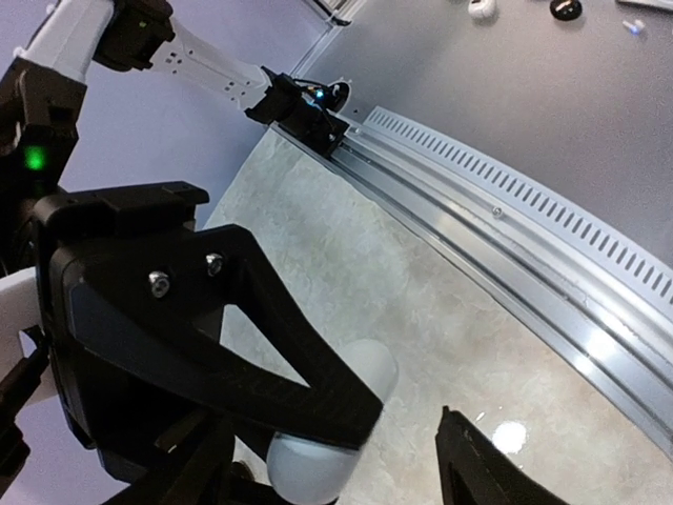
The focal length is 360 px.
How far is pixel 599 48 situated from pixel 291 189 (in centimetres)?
52.5

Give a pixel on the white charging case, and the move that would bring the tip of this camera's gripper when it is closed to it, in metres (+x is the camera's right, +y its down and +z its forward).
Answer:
(315, 463), offset (-0.005, 0.000, -0.016)

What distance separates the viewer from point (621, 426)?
21.3 cm

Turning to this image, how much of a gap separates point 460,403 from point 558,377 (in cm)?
10.2

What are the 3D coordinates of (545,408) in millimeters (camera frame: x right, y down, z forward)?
(194, 147, 266)

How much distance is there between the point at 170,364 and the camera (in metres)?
0.07

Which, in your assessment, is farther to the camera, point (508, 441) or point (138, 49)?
point (138, 49)

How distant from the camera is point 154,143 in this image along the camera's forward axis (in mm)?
689

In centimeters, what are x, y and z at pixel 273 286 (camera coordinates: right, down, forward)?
(-1.8, 1.2, 10.7)

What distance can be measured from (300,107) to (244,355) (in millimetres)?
418

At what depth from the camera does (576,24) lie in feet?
1.13

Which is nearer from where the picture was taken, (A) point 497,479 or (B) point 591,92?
(A) point 497,479

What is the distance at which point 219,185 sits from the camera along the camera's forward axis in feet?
2.71

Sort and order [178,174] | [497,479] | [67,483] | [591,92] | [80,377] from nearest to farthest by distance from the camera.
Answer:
[497,479] < [80,377] < [591,92] < [67,483] < [178,174]

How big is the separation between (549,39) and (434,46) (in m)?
0.19

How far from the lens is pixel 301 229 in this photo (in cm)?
56.1

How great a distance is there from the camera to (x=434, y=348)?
36.0 cm

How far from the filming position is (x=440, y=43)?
498 millimetres
